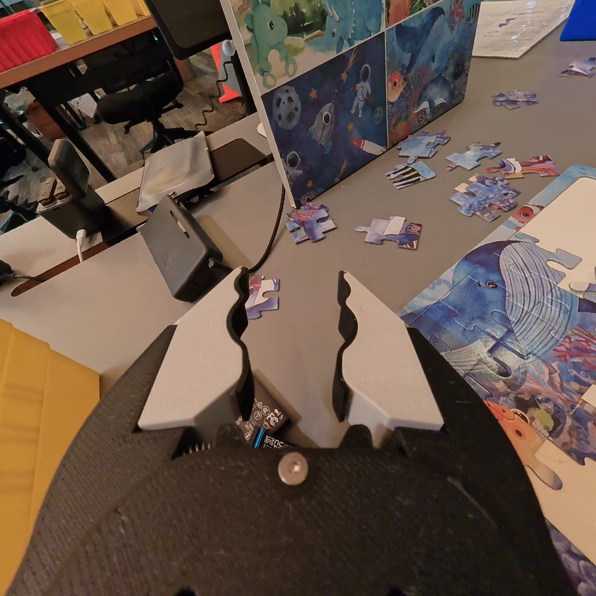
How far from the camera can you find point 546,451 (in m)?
0.14

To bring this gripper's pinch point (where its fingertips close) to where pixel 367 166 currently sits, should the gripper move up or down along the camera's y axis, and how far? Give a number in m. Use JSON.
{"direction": "up", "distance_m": 0.150}

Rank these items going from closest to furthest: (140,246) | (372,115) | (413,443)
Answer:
1. (413,443)
2. (372,115)
3. (140,246)

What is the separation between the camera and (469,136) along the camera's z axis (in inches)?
12.08

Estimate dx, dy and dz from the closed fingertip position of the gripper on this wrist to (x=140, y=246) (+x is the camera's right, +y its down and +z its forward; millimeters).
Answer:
(-195, -50, 157)

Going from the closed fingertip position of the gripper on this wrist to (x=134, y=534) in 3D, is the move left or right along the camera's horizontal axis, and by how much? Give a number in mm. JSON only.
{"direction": "left", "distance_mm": 27}

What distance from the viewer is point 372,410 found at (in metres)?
0.07

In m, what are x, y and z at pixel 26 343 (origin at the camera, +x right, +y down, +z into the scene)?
(-0.177, 0.030, 0.163)

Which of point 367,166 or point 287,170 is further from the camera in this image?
point 367,166

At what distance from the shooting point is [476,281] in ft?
0.66

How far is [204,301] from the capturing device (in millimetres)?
105

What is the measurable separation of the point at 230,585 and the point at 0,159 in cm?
230.4

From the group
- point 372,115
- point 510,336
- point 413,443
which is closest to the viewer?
point 413,443

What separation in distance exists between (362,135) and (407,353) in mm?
296

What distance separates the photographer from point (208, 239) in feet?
0.80

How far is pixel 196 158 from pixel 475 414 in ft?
1.44

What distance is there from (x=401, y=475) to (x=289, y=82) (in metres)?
0.28

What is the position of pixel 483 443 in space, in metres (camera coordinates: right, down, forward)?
(0.043, 0.034, 0.058)

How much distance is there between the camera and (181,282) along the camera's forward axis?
0.748 ft

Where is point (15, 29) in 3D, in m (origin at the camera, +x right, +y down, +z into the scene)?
(-1.003, -0.954, 0.887)

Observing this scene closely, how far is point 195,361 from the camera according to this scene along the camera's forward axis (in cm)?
7.8

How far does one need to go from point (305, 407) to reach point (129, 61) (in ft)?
5.58

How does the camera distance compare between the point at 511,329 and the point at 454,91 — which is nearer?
the point at 511,329

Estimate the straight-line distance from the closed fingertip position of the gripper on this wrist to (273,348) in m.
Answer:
0.08

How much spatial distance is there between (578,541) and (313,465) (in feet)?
0.55

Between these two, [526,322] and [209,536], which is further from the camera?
[526,322]

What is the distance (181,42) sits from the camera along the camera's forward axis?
0.19 metres
